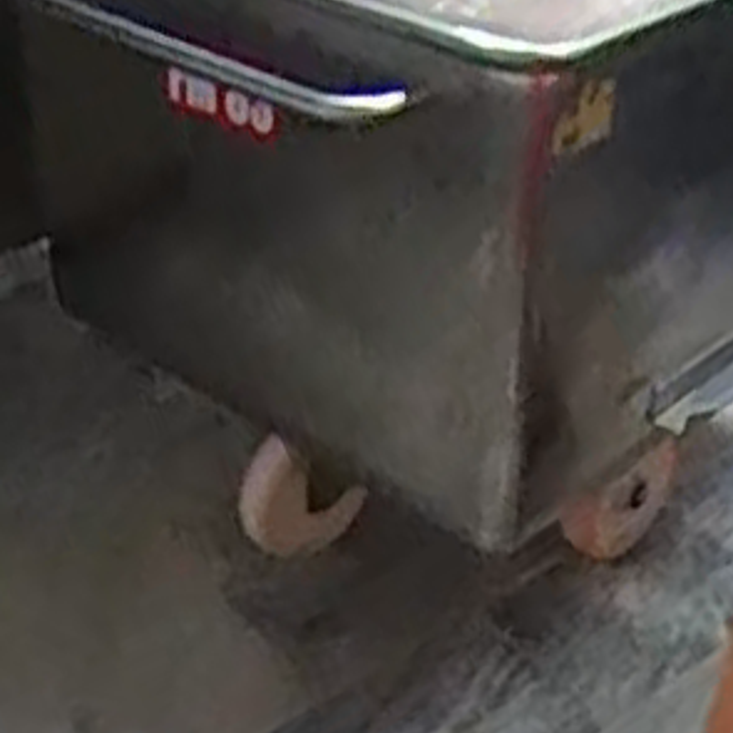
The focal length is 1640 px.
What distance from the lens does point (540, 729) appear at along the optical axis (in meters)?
1.555

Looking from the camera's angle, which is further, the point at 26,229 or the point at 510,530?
the point at 26,229

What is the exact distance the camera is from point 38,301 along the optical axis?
2048 millimetres

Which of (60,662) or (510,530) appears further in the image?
(60,662)

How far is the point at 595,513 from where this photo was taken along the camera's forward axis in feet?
5.449

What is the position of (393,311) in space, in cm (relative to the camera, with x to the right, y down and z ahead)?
(2.2, -4.5, 134.4)

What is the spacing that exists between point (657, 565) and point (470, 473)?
0.396m

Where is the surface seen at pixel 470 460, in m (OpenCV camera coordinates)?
(0.088, 0.079, 1.394)

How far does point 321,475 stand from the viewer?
1.666 m

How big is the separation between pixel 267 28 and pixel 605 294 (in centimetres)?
43.1

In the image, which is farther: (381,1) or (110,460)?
(110,460)

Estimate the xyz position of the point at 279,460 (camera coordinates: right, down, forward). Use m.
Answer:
(-0.085, 0.092, 1.619)

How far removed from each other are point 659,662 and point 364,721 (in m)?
0.289

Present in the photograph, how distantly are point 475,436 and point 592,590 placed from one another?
0.382 m

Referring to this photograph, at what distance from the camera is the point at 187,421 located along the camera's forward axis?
5.943 ft

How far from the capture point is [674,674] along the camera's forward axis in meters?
1.576

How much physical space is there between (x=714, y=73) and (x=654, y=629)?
568mm

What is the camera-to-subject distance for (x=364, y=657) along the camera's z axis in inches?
65.32

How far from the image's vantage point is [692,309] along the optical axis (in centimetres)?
148.2

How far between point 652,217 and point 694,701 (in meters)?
0.458

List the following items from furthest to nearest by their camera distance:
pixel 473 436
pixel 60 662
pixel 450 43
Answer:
pixel 60 662
pixel 473 436
pixel 450 43

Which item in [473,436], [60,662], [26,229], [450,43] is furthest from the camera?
[26,229]

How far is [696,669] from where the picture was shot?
62.20 inches
